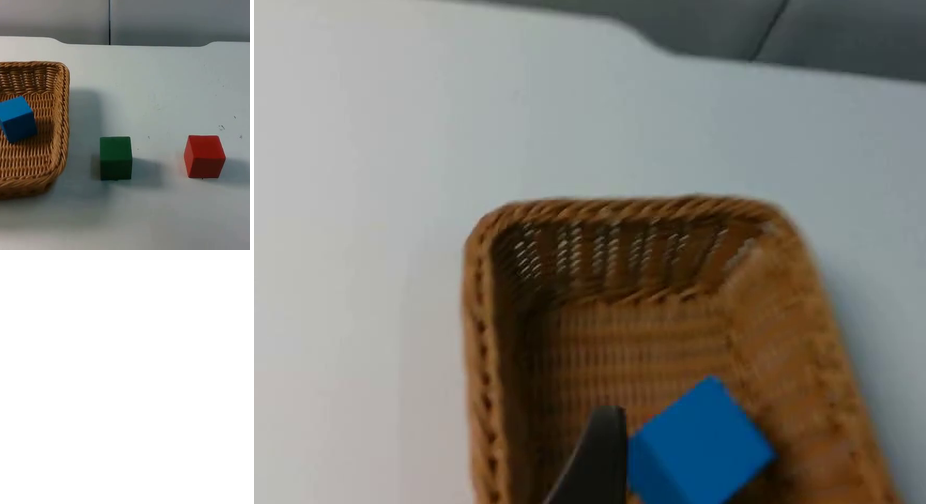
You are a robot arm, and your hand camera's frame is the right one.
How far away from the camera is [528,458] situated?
13.81 inches

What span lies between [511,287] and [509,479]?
0.12 meters

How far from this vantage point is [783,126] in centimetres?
53.5

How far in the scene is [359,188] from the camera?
42.4 cm

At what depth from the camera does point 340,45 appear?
0.48 meters

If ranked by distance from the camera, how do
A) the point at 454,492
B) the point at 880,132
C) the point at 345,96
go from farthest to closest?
the point at 880,132 → the point at 345,96 → the point at 454,492

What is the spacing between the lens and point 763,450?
321 mm

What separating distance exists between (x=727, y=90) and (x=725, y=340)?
0.748ft

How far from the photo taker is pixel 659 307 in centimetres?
41.6

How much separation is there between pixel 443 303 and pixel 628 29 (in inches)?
11.68

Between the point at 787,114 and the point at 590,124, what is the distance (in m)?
0.17

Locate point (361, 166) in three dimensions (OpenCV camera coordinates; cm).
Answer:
(-14.8, -5.6, 43.2)

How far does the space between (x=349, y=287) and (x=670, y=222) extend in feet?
0.63

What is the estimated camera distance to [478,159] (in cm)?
45.5

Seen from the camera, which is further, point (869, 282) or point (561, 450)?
point (869, 282)

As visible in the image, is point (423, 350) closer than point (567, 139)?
Yes

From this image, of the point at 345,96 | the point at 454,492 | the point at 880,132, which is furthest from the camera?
the point at 880,132

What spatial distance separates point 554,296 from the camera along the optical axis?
401 mm

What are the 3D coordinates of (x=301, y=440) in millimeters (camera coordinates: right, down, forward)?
(-149, 97, 342)

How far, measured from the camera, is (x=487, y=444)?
29.6cm

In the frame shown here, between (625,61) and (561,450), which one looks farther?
(625,61)

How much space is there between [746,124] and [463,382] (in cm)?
30.7

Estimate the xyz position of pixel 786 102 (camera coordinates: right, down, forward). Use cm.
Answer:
(16.3, -12.5, 55.0)
